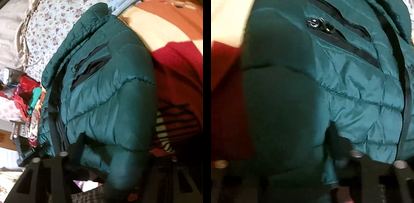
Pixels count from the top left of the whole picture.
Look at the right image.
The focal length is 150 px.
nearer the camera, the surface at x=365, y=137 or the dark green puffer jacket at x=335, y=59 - The dark green puffer jacket at x=335, y=59
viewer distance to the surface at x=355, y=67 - 0.125 m
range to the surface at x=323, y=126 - 0.092 m
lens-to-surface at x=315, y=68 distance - 0.098 m
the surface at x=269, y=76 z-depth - 0.075 m
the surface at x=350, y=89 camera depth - 0.122 m
